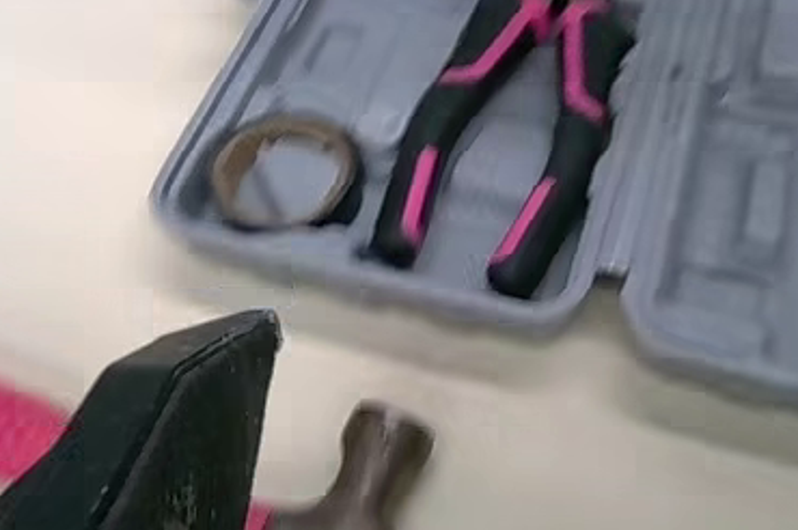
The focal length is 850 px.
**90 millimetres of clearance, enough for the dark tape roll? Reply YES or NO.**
YES

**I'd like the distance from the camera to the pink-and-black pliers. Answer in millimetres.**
266 millimetres

